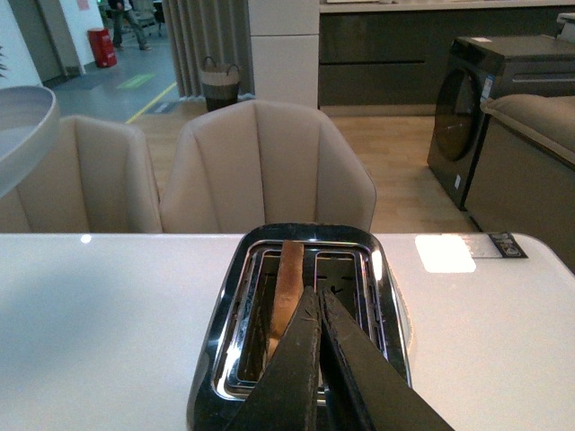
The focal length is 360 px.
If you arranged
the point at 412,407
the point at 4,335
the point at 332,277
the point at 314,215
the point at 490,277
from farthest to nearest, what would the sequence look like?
the point at 314,215
the point at 490,277
the point at 4,335
the point at 332,277
the point at 412,407

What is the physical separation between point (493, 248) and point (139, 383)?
62.3 centimetres

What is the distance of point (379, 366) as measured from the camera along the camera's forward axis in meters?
0.069

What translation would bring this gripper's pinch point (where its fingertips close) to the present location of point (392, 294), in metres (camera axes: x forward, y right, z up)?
(0.208, 0.082, -0.042)

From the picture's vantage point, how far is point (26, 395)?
442 mm

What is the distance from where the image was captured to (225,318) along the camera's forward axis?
0.960ft

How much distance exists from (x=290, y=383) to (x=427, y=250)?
25.48 inches

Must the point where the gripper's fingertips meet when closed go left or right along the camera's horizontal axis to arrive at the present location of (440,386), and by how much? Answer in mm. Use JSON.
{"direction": "right", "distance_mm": 183}

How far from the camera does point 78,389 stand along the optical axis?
44.8 cm

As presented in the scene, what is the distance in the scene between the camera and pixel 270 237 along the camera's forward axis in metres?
0.374

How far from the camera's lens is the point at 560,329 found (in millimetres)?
512

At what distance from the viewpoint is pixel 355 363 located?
0.070 m

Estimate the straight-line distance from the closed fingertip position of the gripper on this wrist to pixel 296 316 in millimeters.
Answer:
17

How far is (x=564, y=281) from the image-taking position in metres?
0.591

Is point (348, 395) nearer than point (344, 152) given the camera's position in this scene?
Yes

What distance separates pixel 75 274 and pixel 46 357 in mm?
173

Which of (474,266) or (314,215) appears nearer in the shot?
(474,266)

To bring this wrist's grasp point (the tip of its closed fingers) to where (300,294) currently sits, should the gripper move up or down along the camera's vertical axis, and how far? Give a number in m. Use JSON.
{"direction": "down", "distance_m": 0.035}

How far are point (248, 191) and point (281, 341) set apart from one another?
0.814m

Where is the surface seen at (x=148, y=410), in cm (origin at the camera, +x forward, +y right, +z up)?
(42.3, -16.6, -22.8)

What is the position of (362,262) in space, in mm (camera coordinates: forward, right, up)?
(344, 72, -41)

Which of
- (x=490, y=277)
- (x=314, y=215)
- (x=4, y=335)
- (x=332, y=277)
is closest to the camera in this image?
(x=332, y=277)

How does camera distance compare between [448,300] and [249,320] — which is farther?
[448,300]

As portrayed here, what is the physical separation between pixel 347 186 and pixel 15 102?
25.35 inches

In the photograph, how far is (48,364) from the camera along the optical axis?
1.568ft

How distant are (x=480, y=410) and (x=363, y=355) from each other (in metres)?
0.451

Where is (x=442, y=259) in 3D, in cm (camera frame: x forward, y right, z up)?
(63.6, 27.6, -7.1)
